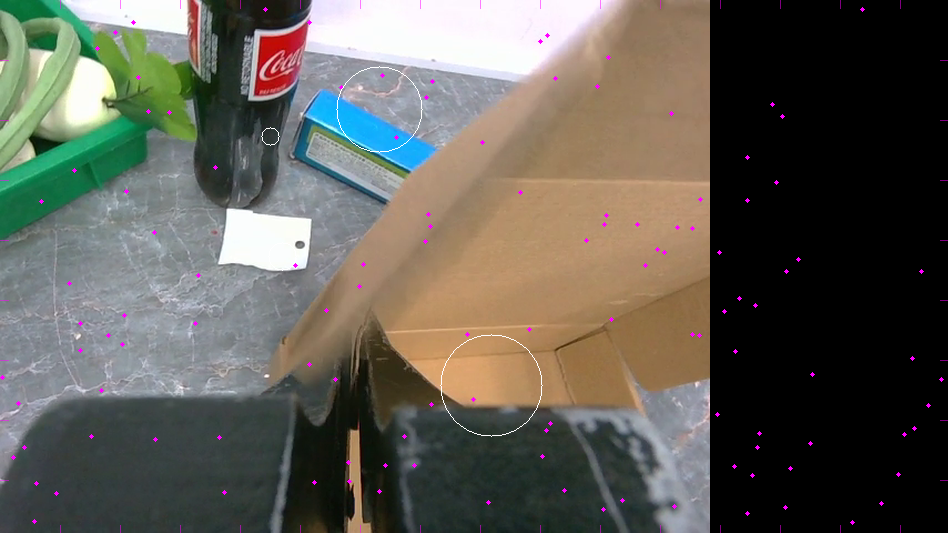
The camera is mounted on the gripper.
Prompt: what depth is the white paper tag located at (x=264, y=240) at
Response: around 0.342 meters

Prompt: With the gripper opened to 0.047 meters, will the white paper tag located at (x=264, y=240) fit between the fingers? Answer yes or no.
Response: no

